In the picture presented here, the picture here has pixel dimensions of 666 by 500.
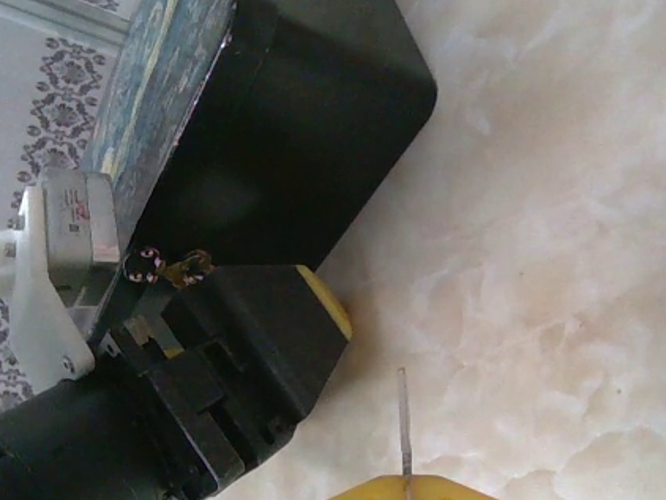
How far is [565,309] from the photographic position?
169 millimetres

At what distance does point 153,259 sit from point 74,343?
0.179 feet

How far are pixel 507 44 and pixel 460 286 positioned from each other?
86mm

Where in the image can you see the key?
(406, 426)

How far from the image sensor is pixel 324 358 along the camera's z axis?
0.734ft

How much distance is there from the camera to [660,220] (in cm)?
14.9

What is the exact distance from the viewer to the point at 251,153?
23.4cm

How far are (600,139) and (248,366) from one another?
13.4 cm

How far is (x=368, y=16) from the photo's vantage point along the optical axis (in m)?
0.249

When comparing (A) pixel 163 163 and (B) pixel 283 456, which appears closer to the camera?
(A) pixel 163 163

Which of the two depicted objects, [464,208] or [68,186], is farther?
[68,186]

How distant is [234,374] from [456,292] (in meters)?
0.081

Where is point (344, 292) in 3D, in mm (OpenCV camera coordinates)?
(6, 19, 276)

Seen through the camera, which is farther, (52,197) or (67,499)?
(52,197)

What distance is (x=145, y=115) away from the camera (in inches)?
11.02

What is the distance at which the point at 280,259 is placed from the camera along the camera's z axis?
0.287 m

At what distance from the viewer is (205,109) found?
215mm

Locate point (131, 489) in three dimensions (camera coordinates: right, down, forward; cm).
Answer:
(-6.3, 7.5, 19.8)
